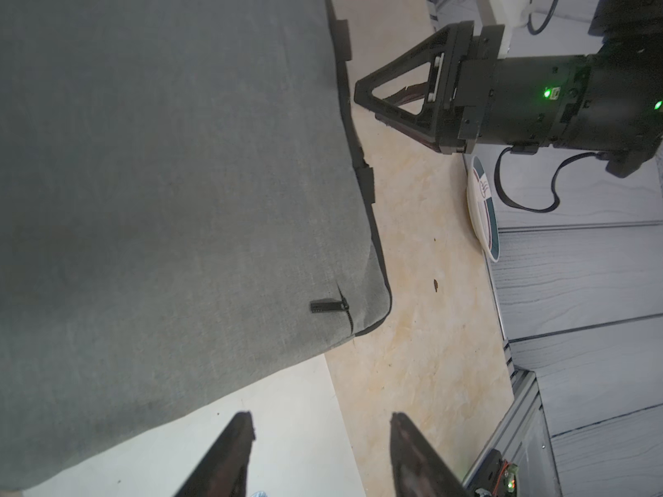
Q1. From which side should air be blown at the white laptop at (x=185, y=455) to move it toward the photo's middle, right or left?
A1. left

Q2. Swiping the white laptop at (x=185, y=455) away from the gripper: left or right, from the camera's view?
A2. left

